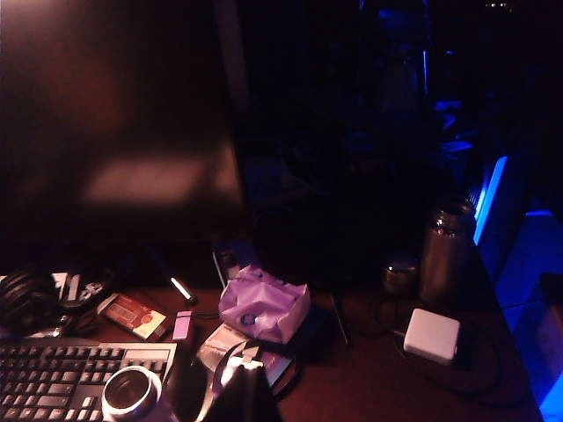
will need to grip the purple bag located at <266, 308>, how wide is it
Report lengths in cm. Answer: 14.9 centimetres
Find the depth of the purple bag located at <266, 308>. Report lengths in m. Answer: 0.672 metres
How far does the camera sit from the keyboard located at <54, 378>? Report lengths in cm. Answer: 65.6 centimetres
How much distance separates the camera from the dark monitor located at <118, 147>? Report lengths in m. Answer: 0.624 metres
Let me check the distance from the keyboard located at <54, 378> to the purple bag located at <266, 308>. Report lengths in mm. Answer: 365 millimetres
